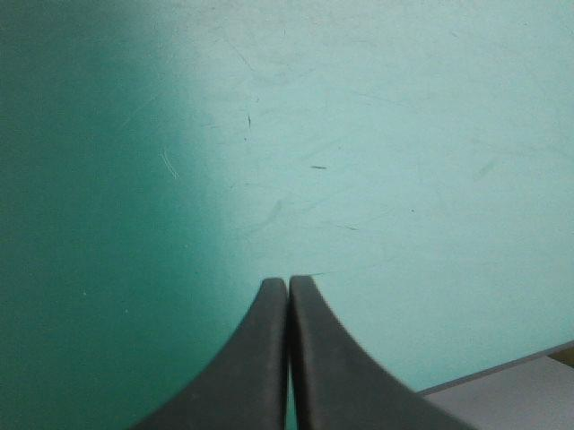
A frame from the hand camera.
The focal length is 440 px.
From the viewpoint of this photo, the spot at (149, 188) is 24.8 centimetres away.
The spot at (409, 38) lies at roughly 29.6 centimetres from the camera.
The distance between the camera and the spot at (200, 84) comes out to 27.3 centimetres.
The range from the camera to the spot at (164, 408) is 6.4 centimetres.
